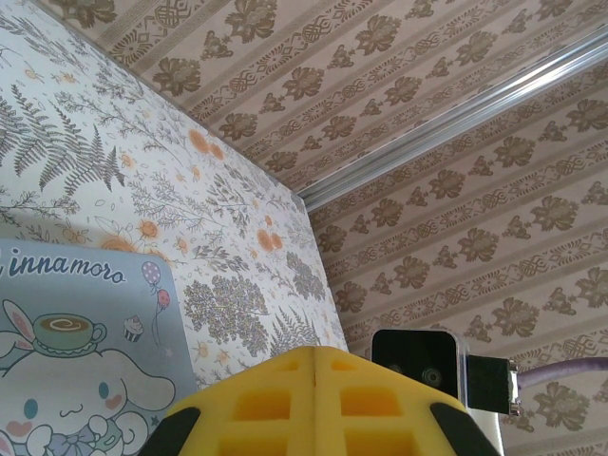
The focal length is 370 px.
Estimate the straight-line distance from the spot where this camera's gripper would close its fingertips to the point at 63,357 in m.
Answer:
0.155

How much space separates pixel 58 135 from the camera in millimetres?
331

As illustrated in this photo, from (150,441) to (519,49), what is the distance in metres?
0.808

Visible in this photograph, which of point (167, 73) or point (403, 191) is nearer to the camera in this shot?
point (167, 73)

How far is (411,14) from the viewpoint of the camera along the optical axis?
54.5 cm

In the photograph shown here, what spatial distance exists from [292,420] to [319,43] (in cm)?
57.7

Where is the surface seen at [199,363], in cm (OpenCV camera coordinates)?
(-10.5, 13.2, 36.1)

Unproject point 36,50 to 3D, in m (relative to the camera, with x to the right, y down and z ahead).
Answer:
(-0.261, -0.171, 0.353)

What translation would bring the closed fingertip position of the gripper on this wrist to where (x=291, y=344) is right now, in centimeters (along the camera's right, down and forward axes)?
(-2.5, 13.1, 43.3)

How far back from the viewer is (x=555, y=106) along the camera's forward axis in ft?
2.267

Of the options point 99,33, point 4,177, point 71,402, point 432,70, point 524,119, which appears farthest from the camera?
point 524,119

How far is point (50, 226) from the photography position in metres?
0.288

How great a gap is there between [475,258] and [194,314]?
0.524 m

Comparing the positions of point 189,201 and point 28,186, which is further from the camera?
point 189,201

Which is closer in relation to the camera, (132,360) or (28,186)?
(132,360)

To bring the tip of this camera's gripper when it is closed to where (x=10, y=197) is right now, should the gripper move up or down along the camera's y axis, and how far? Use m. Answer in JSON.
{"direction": "up", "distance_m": 0.058}

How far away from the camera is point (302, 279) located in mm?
655

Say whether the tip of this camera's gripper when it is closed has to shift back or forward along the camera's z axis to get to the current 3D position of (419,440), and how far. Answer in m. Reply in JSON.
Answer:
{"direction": "back", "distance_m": 0.037}

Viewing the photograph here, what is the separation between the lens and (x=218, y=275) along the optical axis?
45.1cm

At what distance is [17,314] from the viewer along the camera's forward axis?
17.2 cm

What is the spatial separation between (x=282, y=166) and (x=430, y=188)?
0.313m

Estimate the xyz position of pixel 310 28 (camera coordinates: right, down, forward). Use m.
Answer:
(0.004, -0.285, 0.523)

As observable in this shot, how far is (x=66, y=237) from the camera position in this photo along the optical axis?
296mm

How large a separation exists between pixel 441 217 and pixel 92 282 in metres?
0.657

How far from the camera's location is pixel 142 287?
24.3cm

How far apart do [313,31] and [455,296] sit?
50.9 centimetres

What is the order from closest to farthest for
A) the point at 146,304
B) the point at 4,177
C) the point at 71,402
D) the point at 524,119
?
1. the point at 71,402
2. the point at 146,304
3. the point at 4,177
4. the point at 524,119
